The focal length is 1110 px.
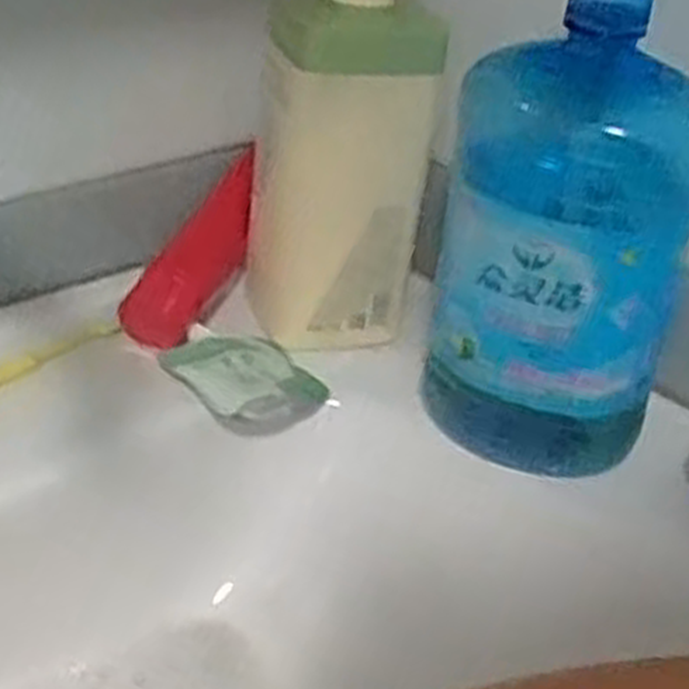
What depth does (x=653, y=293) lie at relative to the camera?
18.93 inches

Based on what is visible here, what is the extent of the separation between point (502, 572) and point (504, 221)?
7.19 inches

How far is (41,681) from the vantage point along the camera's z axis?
52.5 centimetres

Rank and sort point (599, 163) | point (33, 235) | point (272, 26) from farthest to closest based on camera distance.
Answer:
point (33, 235) > point (272, 26) > point (599, 163)

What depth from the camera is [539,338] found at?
503mm

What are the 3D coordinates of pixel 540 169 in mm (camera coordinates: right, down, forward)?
(83, -74, 474)

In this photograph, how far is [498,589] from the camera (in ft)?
1.830

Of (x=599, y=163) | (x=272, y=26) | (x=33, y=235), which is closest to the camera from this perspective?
(x=599, y=163)

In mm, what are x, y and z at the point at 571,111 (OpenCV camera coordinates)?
(94, -96, 468)

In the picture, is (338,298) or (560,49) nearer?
(560,49)

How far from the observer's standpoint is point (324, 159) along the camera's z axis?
2.000ft

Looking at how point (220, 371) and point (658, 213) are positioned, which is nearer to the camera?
point (658, 213)

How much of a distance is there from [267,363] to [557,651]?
0.208 metres

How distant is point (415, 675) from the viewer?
0.558 meters

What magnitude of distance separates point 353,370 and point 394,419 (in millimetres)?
39

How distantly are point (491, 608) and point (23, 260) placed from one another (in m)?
0.306

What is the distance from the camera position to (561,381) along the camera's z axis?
51.4 centimetres

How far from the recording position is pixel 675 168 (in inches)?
18.33

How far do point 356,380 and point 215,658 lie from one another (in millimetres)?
163

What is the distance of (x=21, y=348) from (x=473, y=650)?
275 mm

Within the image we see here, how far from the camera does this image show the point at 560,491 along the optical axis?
0.547 metres

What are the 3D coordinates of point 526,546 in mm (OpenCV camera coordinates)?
(91, 101, 554)

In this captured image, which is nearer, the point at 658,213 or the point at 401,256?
the point at 658,213
